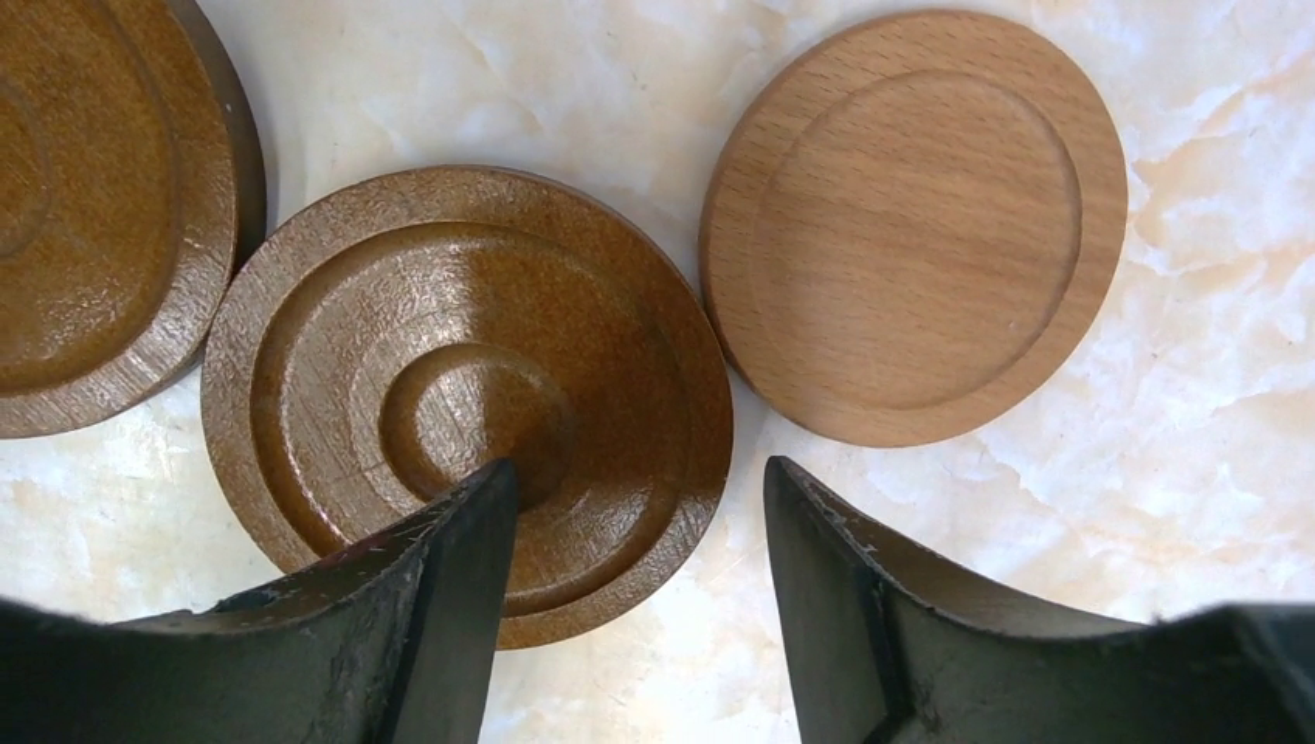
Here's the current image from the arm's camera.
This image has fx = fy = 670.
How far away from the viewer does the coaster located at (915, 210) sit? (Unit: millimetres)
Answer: 137mm from the camera.
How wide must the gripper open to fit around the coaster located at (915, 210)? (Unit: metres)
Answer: The coaster located at (915, 210): about 0.088m.
